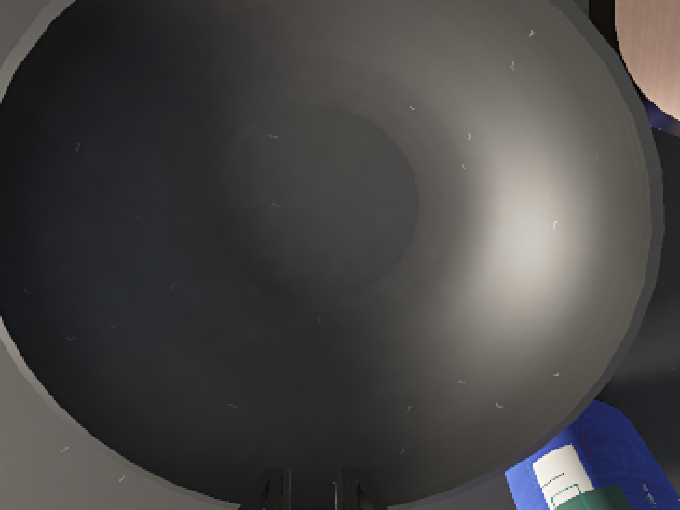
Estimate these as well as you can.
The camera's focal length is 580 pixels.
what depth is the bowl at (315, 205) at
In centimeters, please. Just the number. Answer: 19.5
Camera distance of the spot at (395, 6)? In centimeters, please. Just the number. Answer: 15.2
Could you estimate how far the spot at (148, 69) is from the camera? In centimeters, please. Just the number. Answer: 15.9
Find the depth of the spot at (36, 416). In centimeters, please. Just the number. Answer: 24.2
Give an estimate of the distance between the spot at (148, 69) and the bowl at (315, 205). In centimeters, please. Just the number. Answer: 6.9
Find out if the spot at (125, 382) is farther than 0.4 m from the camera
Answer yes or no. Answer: no
